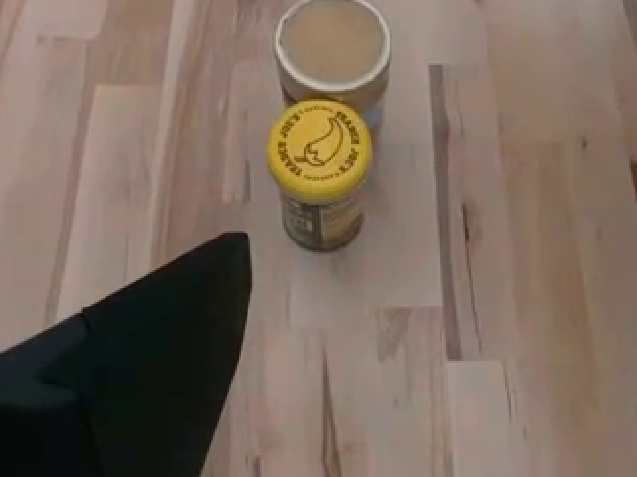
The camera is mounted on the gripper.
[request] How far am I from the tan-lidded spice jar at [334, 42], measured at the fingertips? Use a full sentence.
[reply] Distance from the claw tips to the tan-lidded spice jar at [334, 42] is estimated at 228 mm.
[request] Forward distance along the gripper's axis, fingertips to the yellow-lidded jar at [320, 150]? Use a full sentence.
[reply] Counting only the direction the gripper points, the yellow-lidded jar at [320, 150] is ahead of the jaw tips by 181 mm.
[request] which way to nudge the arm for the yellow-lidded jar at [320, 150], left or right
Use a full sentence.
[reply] In this image, the yellow-lidded jar at [320, 150] sits on the gripper's left.
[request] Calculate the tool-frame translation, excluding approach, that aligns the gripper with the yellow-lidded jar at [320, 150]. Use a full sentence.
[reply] To line the gripper up with the yellow-lidded jar at [320, 150] in its own frame, it should move 46 mm left and 44 mm down.
